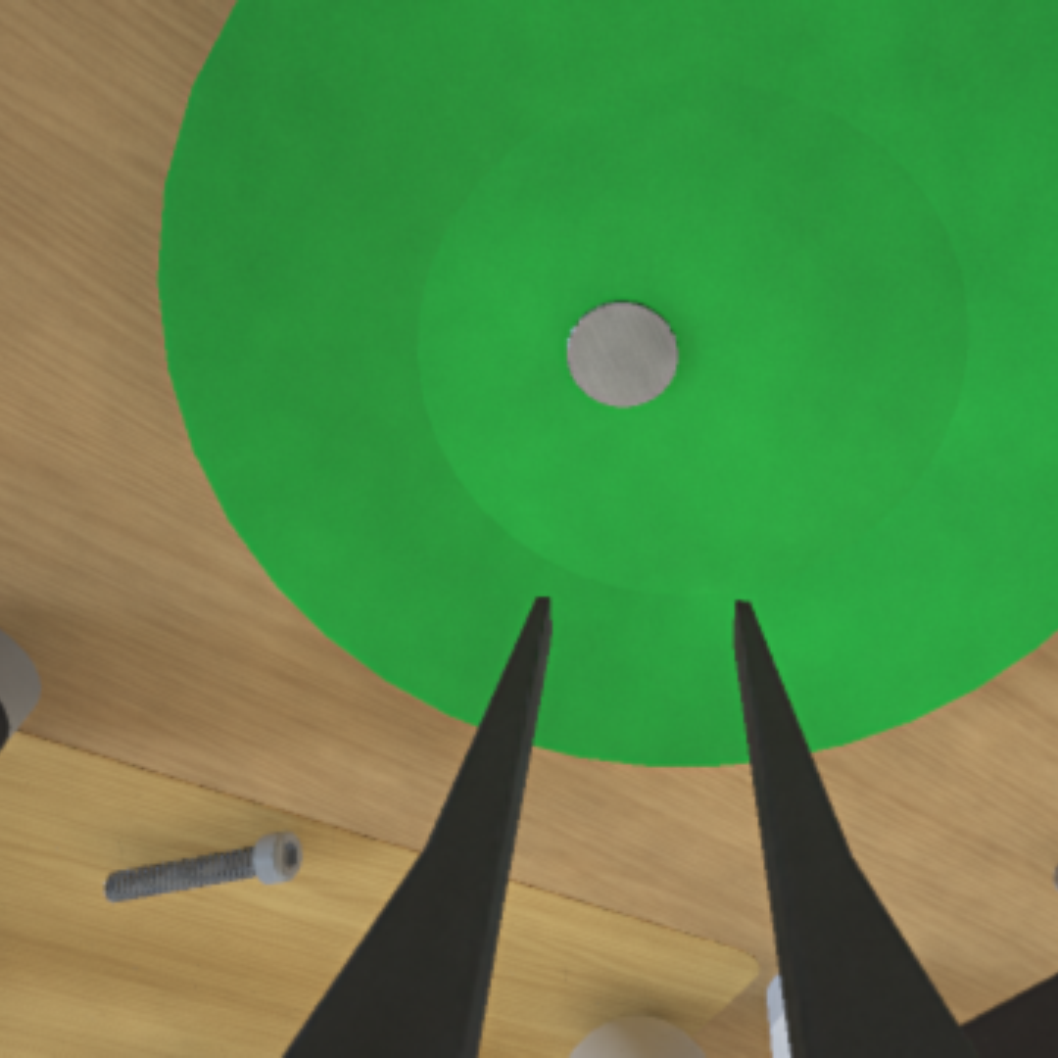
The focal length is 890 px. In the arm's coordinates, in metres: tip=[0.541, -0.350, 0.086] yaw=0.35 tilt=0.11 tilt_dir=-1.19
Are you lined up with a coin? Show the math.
Coin: pixel (621, 354)
Where the gripper would land: (645, 426)
Offset right in the image ≈ -0.005 m
Offset up in the image ≈ 0.018 m
Image right, in the arm's axes = (cos(yaw), sin(yaw)) = (cos(0.35), sin(0.35)) = (0.939, 0.343)
Image up, in the arm's axes = (-sin(yaw), cos(yaw)) = (-0.343, 0.939)
Move = offset right × image right + offset up × image up = -0.005 × (0.939, 0.343) + 0.018 × (-0.343, 0.939) = (-0.011, 0.015) m
New position = tip + move = (0.541, -0.350) + (-0.011, 0.015) = (0.530, -0.335) m
Length of the move = √((-0.011)² + 0.015²) = 0.019 m
Lined up (within 0.02 m)? 0.019 < 0.02, so yes
